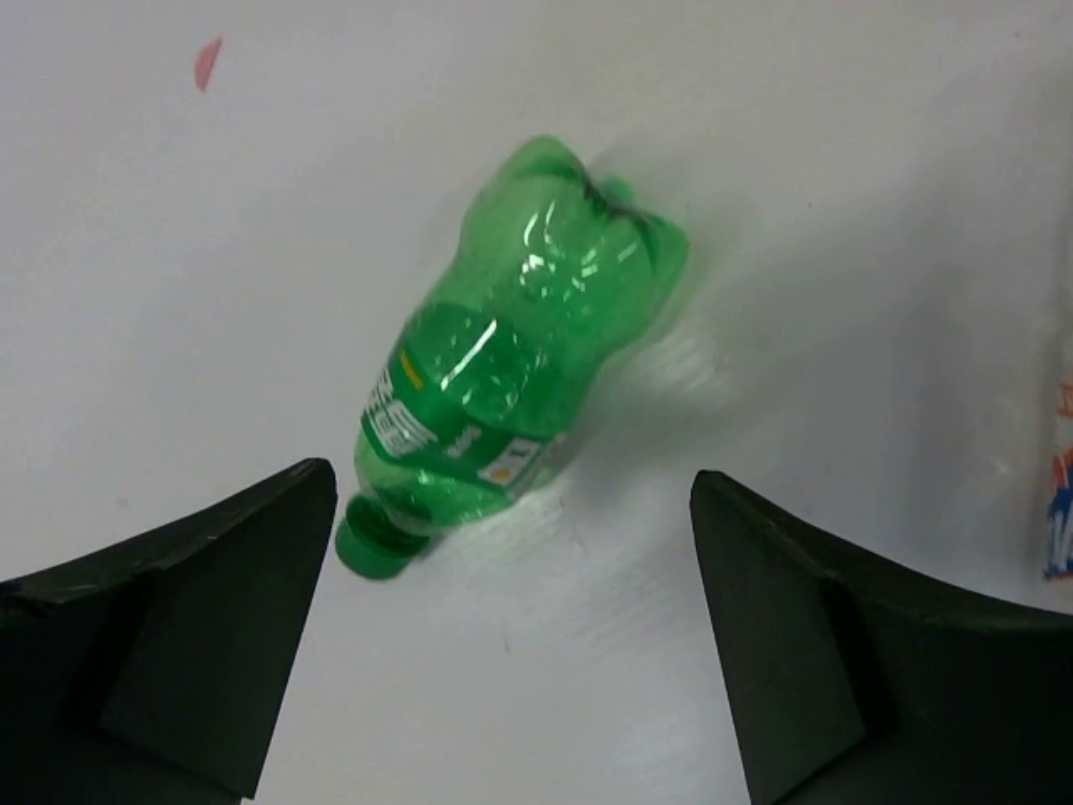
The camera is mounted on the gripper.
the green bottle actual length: 6.3 in
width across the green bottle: 2.2 in
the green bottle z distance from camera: 6.9 in
